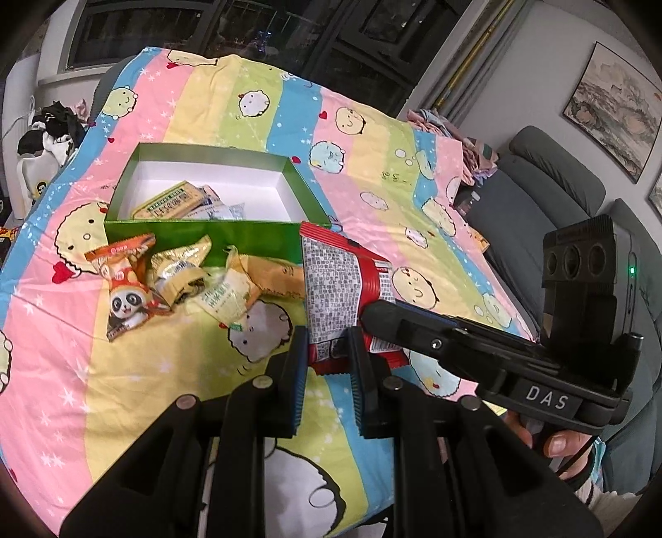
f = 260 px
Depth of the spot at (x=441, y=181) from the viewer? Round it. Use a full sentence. The range from the camera to the spot at (x=441, y=181) is 0.82 m.
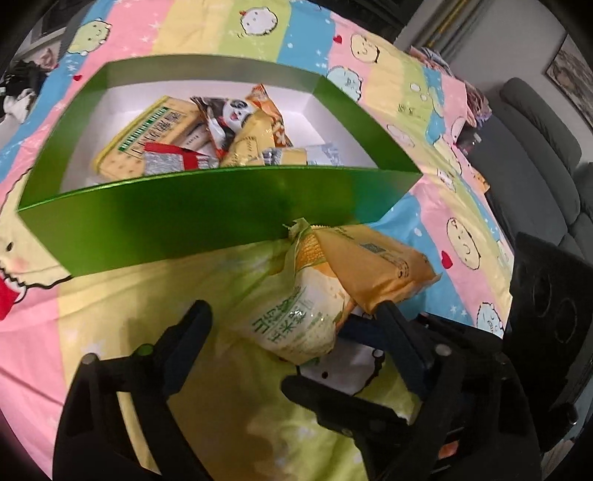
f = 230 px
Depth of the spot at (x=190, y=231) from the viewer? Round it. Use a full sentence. The range from the camera to the spot at (x=190, y=231) is 0.11 m.
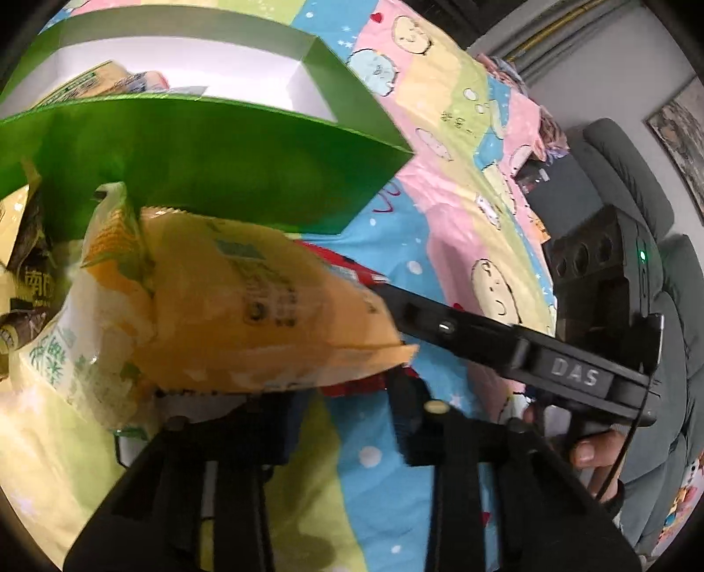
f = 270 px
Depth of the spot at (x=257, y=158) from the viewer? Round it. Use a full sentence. The range from the camera to the spot at (x=257, y=158) is 0.09 m.
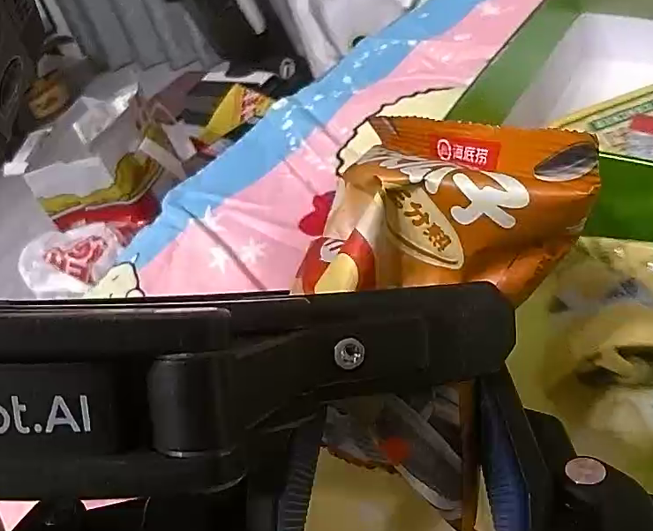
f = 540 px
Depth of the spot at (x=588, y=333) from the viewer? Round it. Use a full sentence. The range from the camera to the spot at (x=588, y=333) is 0.16 m.
